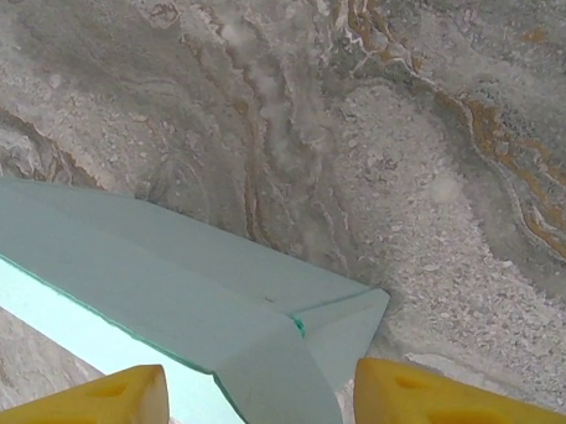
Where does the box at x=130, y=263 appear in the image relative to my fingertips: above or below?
The box at x=130, y=263 appears above the fingertips in the image.

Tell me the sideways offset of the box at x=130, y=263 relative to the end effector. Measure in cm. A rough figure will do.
Something like 4 cm to the left.

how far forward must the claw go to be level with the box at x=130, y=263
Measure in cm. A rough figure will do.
5 cm from the fingertips.

